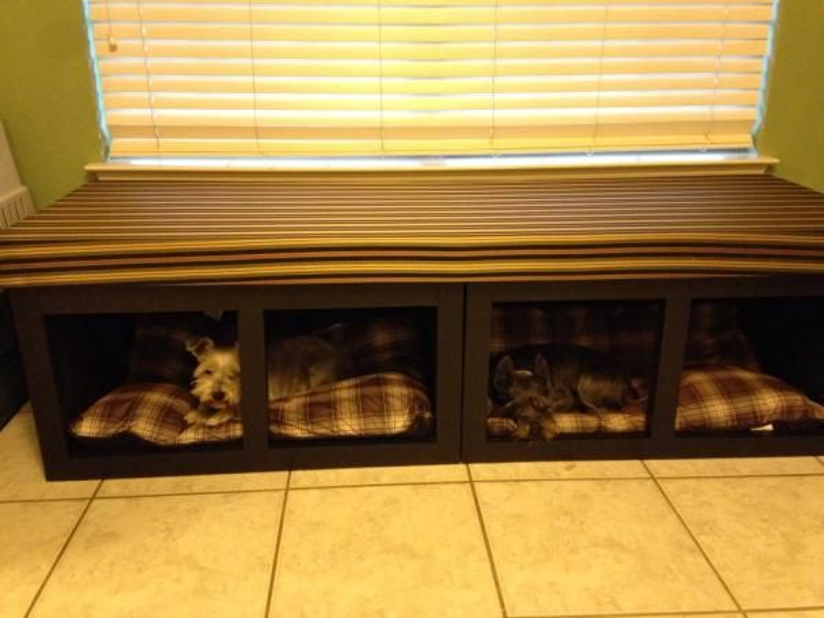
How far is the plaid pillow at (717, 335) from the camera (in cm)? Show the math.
Edges: (684, 364), (758, 364)
Actual span ≈ 21.8 cm
Span in pixels = 758 - 684 = 74 px
Focal length ≈ 740 px
Depth = focal length * actual span / span in pixels = 740 * 21.8 / 74 = 218.0 cm
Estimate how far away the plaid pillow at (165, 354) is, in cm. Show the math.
Edges: (133, 330), (211, 330)
Actual span ≈ 21.6 cm
Span in pixels = 211 - 133 = 78 px
Depth = focal length * actual span / span in pixels = 740 * 21.6 / 78 = 204.9 cm
